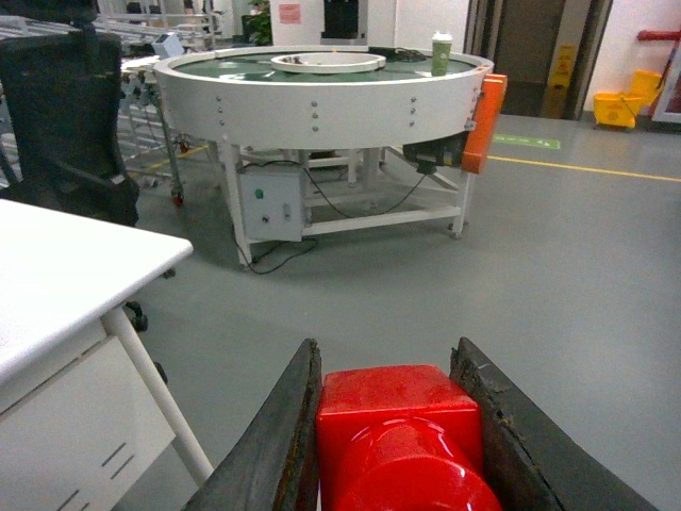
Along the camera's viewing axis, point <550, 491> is 6.4 centimeters out.
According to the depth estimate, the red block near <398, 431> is 7.4 centimeters from the camera.
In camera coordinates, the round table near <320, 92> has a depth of 155.2 centimeters.
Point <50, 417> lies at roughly 65.3 centimeters from the camera.
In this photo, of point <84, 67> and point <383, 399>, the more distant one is point <84, 67>.
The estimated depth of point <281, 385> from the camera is 8.1 centimeters.
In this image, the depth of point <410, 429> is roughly 7.4 centimeters.
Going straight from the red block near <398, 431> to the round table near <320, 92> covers 162.3 centimeters.
